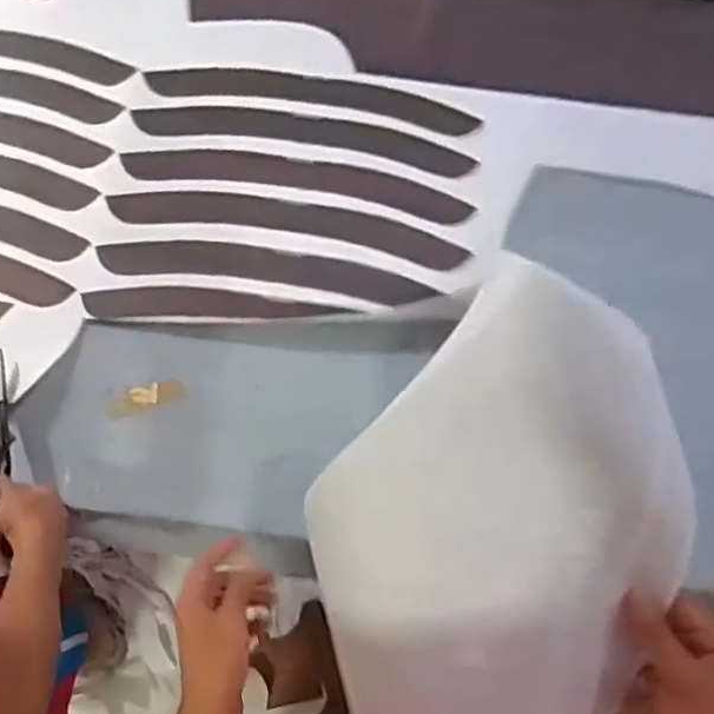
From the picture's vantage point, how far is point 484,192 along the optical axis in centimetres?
98.8

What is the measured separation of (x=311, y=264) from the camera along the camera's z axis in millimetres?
889

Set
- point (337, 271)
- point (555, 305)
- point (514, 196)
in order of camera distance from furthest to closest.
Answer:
1. point (514, 196)
2. point (337, 271)
3. point (555, 305)

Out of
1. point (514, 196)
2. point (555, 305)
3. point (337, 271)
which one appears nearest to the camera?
point (555, 305)

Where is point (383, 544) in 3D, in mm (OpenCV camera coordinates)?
(16, 118, 427)

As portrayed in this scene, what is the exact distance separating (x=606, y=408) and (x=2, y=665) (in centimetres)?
36.9

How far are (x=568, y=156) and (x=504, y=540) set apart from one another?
72.0 centimetres

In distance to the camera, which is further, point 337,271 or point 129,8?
point 129,8

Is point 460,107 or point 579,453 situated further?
point 460,107

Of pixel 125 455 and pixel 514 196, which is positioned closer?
pixel 125 455

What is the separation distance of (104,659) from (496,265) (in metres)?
1.10

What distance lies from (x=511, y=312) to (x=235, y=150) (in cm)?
67.0

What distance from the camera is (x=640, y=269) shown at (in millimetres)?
908

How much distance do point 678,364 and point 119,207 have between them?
2.282ft

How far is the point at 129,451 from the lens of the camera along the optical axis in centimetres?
76.1

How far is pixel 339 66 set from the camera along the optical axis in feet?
3.42

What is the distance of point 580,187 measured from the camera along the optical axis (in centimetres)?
97.7

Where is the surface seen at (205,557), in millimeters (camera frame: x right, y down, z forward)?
(-122, 162, 535)

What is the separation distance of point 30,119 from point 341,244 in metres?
0.47

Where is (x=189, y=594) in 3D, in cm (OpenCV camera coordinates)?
(-12.4, 17.5, 48.5)

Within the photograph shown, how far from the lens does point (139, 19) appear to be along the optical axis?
107.9cm

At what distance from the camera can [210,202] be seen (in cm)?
92.9

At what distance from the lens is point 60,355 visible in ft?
2.60
